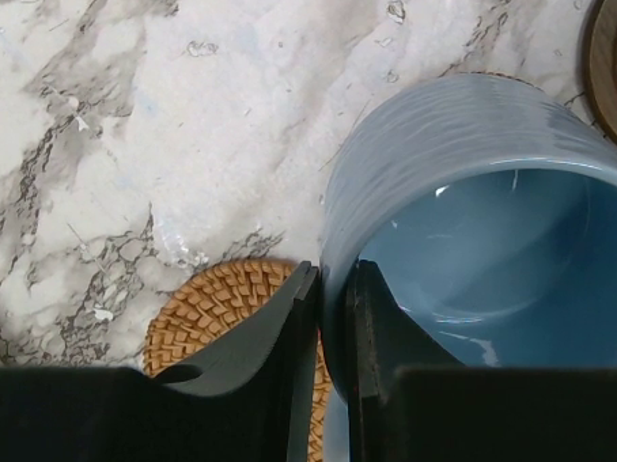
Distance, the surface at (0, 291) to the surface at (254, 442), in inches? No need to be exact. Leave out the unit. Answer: 9
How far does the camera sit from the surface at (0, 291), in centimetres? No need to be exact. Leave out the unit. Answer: 26
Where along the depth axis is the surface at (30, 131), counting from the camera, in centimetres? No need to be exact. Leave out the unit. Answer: 24
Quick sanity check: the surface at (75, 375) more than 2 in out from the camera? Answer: no
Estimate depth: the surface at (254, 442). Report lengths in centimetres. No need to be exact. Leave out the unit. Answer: 7
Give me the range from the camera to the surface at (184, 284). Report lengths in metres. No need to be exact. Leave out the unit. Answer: 0.24
